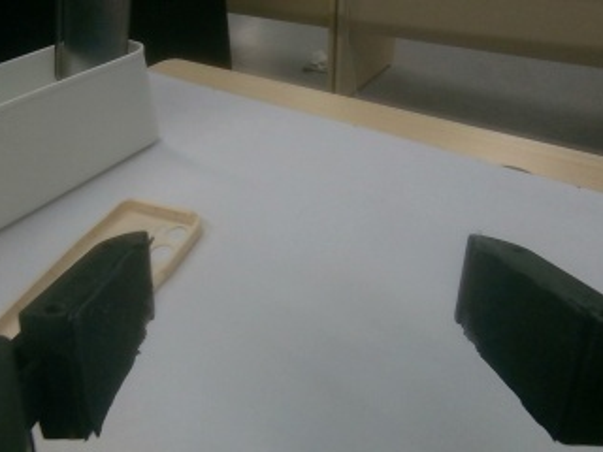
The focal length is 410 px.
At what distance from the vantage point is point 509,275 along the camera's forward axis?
0.084 metres

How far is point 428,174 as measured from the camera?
14.32 inches

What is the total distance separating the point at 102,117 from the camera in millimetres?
351

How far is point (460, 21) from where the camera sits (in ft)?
4.988

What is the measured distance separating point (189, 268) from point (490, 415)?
0.200 metres

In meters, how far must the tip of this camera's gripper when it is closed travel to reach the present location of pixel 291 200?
0.230

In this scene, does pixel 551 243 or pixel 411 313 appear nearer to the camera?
pixel 411 313

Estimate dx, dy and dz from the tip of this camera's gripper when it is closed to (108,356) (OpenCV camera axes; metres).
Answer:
(-0.034, 0.017, -0.041)

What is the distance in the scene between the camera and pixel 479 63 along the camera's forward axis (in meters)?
2.282

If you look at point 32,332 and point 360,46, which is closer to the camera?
point 32,332

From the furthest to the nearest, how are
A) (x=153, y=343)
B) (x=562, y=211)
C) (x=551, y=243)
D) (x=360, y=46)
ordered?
(x=360, y=46), (x=562, y=211), (x=551, y=243), (x=153, y=343)

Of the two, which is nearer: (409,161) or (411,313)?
(411,313)

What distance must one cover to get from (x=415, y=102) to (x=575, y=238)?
1.806 meters

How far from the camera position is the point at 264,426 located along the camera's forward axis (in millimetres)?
206

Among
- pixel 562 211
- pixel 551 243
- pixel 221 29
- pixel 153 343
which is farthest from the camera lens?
pixel 221 29

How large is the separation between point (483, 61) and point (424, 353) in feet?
8.025

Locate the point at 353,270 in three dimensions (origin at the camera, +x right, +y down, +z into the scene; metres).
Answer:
(0.035, 0.030, 0.283)

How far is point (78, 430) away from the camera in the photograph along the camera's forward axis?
6.4cm

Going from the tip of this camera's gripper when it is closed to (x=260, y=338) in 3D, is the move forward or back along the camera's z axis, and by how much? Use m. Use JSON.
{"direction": "forward", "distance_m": 0.131}

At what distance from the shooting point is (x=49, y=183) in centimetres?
33.5

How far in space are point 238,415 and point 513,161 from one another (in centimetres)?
35.1

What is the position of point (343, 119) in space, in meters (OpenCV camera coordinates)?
(0.049, -0.125, 0.488)

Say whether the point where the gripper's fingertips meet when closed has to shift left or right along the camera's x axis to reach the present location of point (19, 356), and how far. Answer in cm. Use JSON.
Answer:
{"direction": "left", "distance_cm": 4.3}

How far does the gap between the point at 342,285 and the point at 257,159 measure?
0.170 meters

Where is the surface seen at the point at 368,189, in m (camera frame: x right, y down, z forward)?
(0.055, -0.031, 0.350)

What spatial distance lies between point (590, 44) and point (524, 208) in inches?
54.85

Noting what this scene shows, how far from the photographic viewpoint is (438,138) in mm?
449
